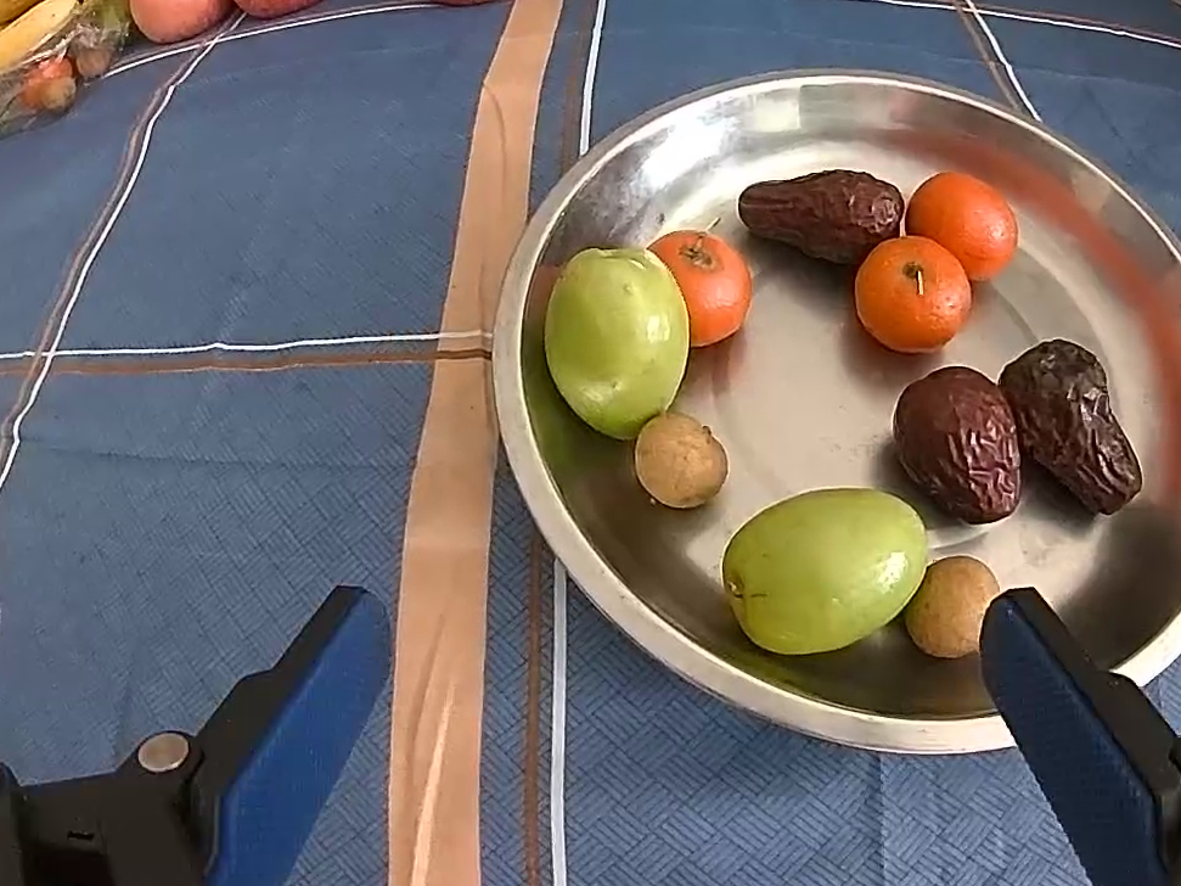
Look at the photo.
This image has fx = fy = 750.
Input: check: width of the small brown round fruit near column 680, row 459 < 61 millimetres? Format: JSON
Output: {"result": true}
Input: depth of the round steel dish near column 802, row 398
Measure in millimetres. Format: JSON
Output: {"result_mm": 225}
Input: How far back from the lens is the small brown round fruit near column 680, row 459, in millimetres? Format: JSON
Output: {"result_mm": 190}
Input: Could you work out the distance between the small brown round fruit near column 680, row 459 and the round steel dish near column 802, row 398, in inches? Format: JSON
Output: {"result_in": 2}
